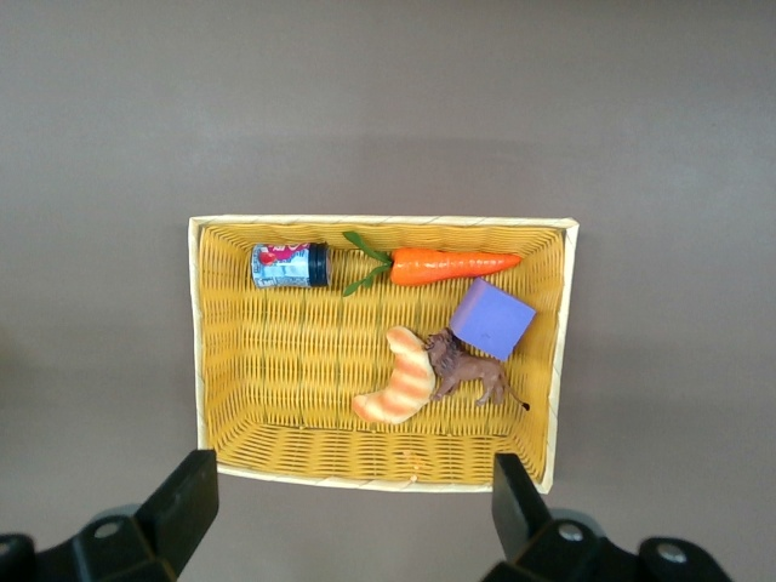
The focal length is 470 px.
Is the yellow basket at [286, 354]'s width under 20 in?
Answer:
Yes
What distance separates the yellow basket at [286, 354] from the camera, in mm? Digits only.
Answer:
553
